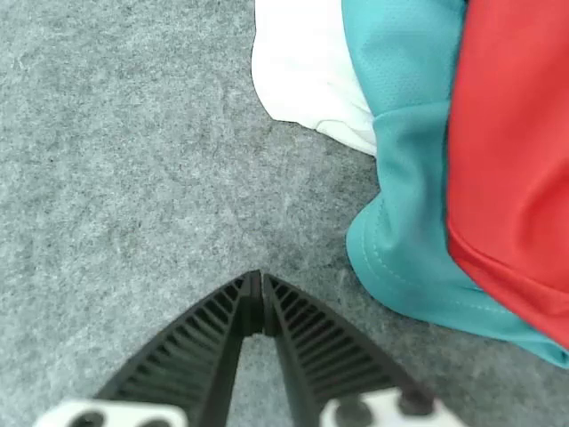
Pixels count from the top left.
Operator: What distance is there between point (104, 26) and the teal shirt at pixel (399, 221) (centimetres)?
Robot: That's roughly 16.8 centimetres.
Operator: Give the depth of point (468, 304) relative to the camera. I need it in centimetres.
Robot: Point (468, 304) sits about 13.5 centimetres away.
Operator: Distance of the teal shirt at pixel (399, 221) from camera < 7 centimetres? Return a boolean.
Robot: false
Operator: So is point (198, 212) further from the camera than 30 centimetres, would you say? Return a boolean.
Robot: false
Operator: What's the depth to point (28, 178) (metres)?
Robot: 0.173 metres or so.
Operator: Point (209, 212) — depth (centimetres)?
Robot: The camera is 16.2 centimetres from point (209, 212).
